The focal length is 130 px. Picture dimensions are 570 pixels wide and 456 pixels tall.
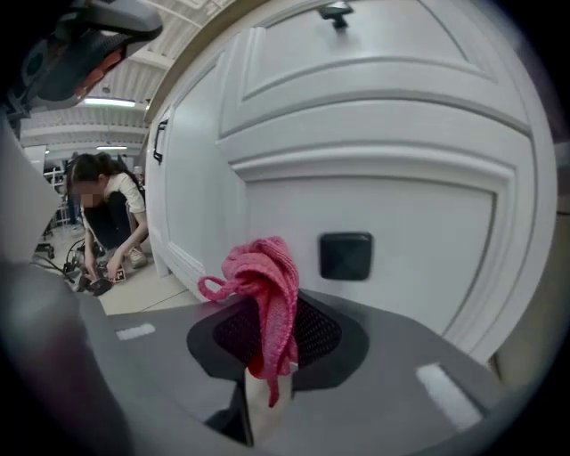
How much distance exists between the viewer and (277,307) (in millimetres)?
94

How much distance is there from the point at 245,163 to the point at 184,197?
0.499 feet

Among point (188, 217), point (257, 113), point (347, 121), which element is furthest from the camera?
point (188, 217)

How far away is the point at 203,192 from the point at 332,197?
0.533 ft

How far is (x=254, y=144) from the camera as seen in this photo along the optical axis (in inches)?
4.30

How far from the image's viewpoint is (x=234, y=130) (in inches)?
4.67

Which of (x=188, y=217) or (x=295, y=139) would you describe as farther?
(x=188, y=217)

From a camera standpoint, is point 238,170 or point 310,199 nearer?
point 310,199

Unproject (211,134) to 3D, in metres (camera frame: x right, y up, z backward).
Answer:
(-0.093, 0.115, -0.141)

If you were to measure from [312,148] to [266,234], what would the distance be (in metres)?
0.081

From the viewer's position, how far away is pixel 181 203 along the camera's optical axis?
205mm

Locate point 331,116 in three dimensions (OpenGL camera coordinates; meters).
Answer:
(0.033, 0.075, -0.075)

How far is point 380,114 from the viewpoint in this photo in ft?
0.192

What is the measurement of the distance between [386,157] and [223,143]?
15.3 cm

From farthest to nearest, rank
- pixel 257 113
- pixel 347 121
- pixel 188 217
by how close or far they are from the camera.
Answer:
pixel 188 217 → pixel 257 113 → pixel 347 121

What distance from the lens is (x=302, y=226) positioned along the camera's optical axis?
0.106 m

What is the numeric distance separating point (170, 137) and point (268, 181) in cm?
30.3

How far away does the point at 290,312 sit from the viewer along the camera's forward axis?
90 mm

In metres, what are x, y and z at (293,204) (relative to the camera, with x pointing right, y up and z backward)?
(0.008, 0.016, -0.107)

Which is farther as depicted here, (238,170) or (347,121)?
(238,170)

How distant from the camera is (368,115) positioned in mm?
64

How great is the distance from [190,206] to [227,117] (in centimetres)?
14.2

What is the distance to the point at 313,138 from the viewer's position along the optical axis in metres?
0.085
